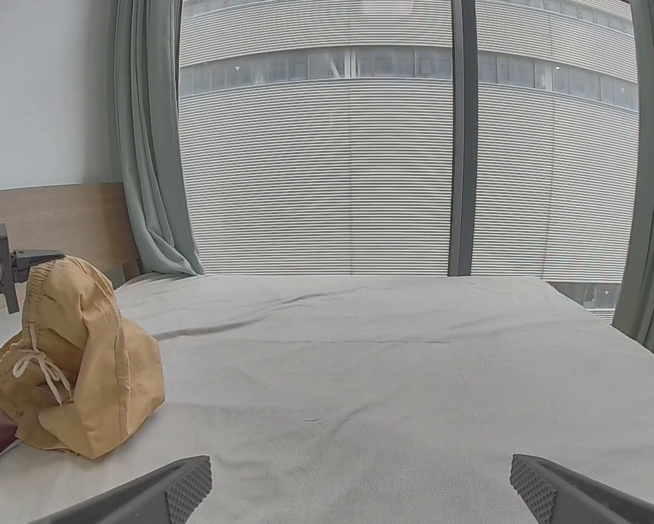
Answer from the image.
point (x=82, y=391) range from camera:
38.9cm.
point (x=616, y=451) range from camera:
32.2cm.
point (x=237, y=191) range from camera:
156.0cm.
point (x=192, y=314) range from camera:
101.2cm.
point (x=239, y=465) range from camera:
40.8cm.
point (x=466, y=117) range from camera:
130.0cm.
